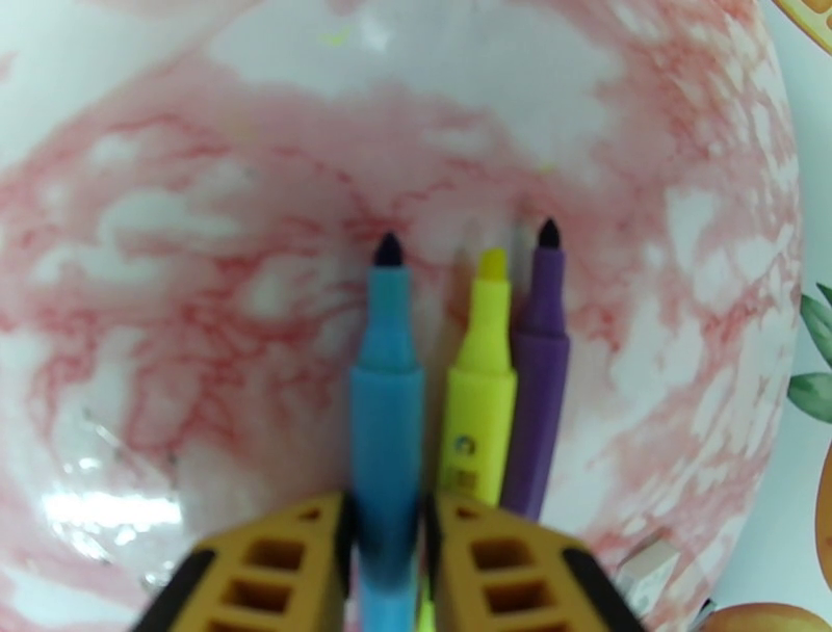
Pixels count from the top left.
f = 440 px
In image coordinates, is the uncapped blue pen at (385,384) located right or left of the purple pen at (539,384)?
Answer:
left
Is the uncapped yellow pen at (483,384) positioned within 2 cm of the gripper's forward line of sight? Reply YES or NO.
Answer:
NO
